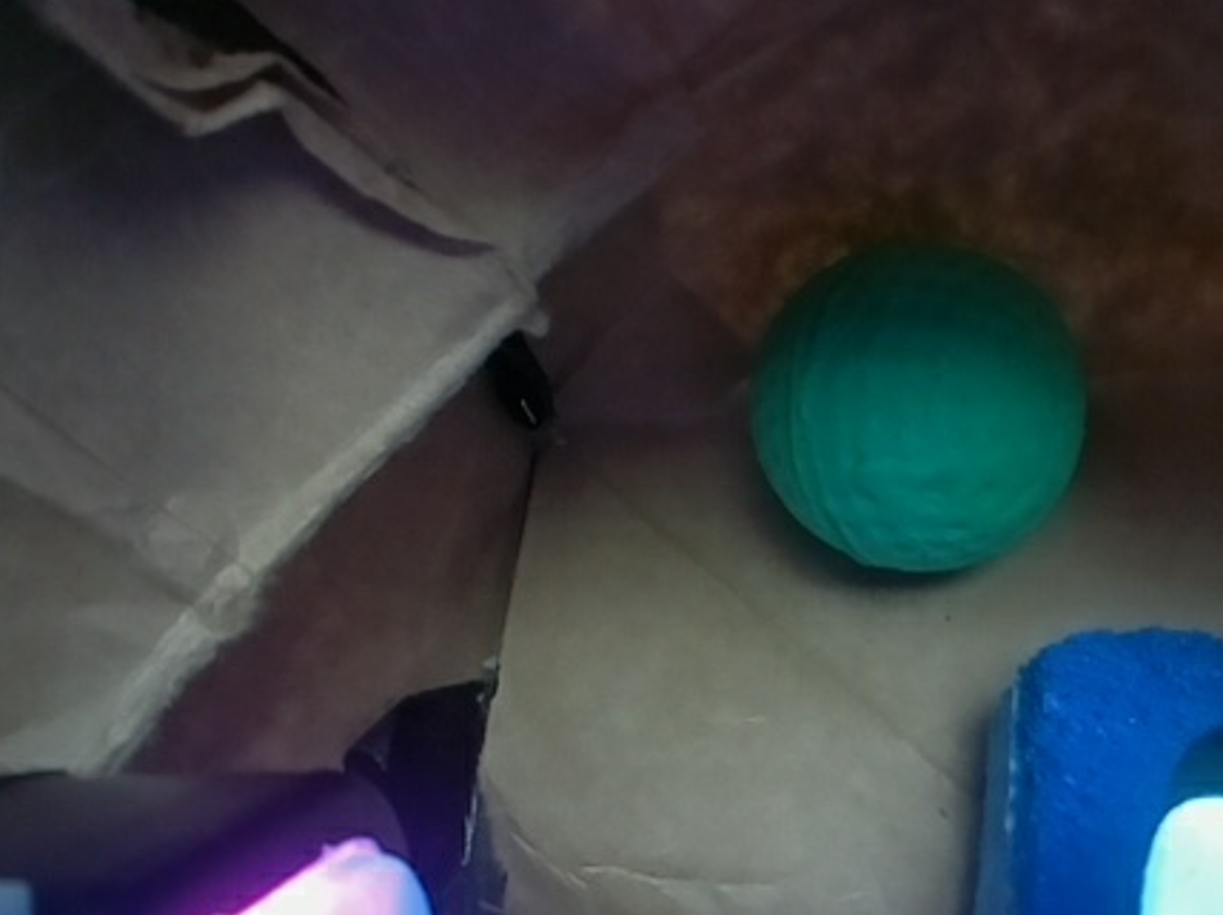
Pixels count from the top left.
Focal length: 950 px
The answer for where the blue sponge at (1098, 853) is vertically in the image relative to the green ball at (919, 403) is down.
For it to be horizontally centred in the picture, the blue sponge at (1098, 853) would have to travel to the left.
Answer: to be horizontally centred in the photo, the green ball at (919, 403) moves left.
